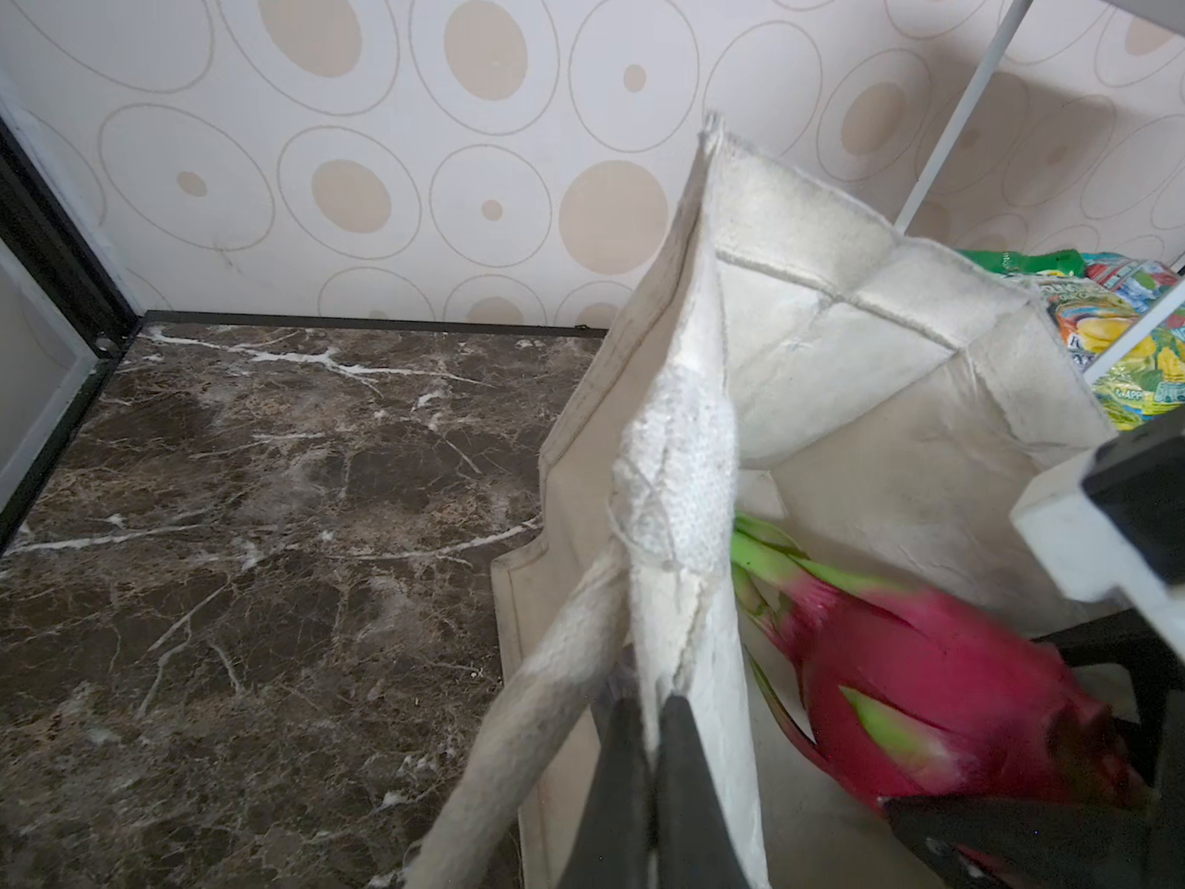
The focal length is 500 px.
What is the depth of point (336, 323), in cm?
45.9
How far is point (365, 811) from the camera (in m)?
0.260
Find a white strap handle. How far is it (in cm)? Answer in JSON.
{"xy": [529, 715], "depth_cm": 8.4}
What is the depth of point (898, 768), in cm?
17.2
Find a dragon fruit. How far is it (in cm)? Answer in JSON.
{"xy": [946, 692], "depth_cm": 17.0}
